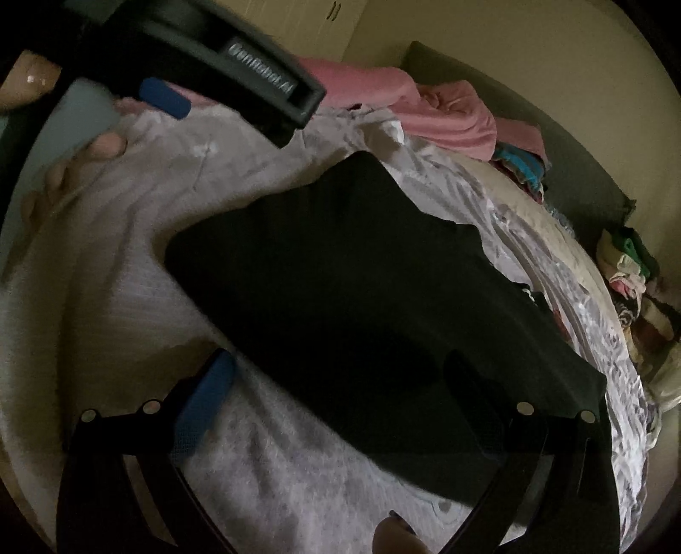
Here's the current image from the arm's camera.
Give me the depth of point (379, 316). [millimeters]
About 140 mm
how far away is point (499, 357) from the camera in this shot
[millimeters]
About 157 mm
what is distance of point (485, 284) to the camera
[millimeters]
About 216 mm
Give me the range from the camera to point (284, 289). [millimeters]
About 132 mm
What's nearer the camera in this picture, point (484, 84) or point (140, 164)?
Point (140, 164)
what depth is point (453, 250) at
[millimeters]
About 229 mm
